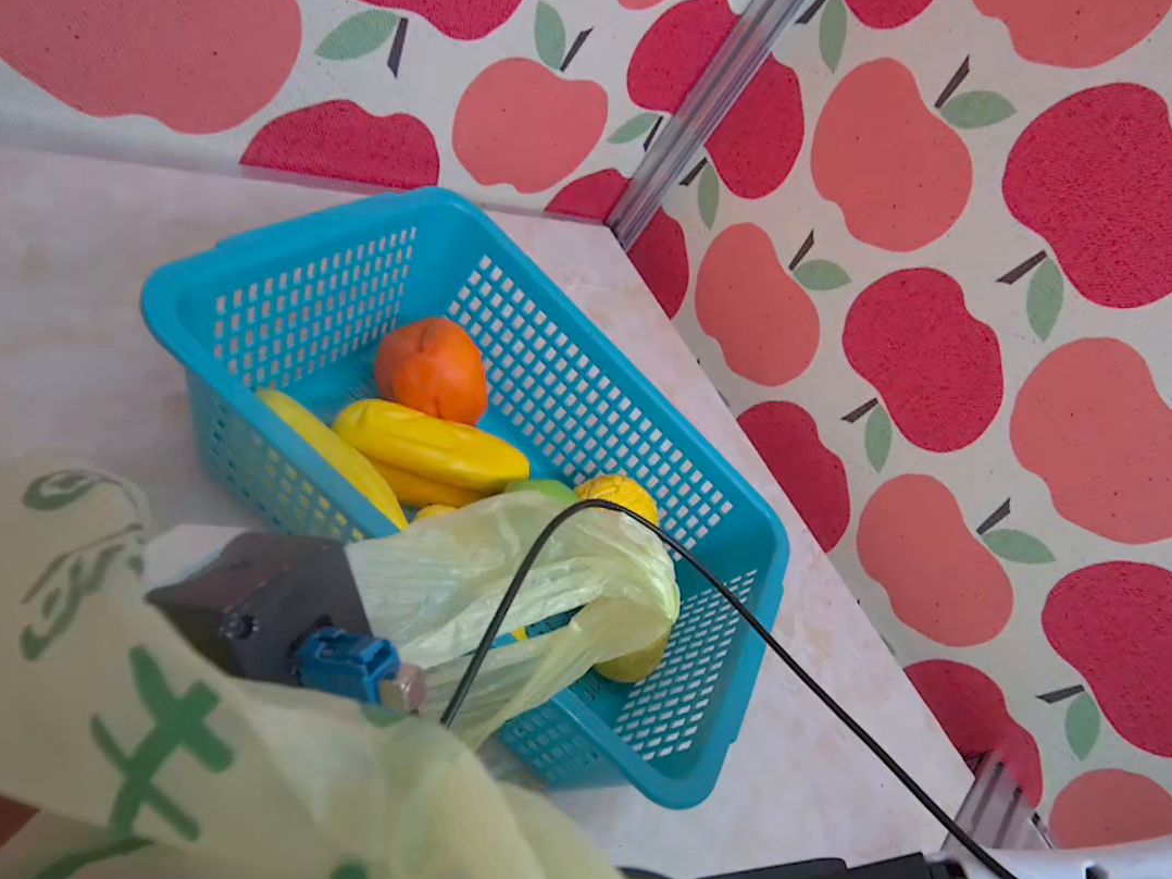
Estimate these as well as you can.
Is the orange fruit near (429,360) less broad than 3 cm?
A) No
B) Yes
A
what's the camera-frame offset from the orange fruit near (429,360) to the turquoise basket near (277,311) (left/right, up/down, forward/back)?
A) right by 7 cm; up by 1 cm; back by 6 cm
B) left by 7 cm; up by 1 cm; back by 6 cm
B
